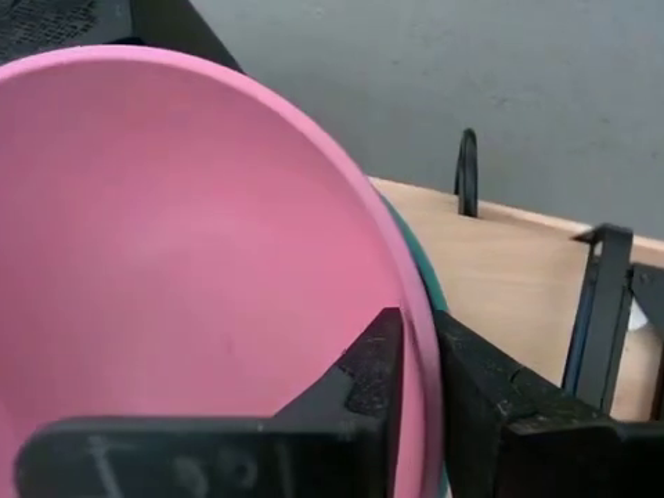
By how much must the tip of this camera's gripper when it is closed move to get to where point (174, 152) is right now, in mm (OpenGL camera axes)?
(-67, 48, -32)

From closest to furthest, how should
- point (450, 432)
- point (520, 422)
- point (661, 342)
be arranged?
point (520, 422), point (450, 432), point (661, 342)

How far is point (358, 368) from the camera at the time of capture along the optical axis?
7.2 cm

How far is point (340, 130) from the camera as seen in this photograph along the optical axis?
4.587 ft

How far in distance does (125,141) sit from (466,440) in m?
0.126

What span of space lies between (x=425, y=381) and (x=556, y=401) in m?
0.034

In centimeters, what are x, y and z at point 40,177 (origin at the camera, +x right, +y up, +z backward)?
(-9.0, 2.2, -14.5)

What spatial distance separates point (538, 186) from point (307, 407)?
132.8cm

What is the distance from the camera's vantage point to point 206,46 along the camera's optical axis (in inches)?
45.22

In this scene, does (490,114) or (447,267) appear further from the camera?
(490,114)

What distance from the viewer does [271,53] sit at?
147.0 centimetres

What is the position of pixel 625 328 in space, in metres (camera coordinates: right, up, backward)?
(0.214, -0.058, -0.305)

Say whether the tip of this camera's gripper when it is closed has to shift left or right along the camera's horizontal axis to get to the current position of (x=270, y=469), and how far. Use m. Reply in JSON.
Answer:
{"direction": "left", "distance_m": 0.025}

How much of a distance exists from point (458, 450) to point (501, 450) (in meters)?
0.022

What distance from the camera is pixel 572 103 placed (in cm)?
121.6

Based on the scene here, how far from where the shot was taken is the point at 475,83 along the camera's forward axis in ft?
4.270

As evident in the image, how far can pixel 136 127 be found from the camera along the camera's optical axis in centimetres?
13.5

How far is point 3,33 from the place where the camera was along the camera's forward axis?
33.70 inches

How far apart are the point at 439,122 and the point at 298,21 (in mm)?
581

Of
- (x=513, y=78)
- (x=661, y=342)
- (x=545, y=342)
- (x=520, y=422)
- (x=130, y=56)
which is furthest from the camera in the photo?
(x=513, y=78)

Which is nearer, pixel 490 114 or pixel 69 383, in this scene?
pixel 69 383

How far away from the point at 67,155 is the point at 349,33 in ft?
4.735

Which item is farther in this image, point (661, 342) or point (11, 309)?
point (661, 342)

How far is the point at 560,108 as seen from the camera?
1.224 meters

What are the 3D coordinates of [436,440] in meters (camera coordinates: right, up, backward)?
(0.022, -0.040, -0.090)

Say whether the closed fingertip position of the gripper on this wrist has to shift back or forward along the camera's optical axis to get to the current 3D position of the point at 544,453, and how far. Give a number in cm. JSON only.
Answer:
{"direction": "back", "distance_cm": 6.1}

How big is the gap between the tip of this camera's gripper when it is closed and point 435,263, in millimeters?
110
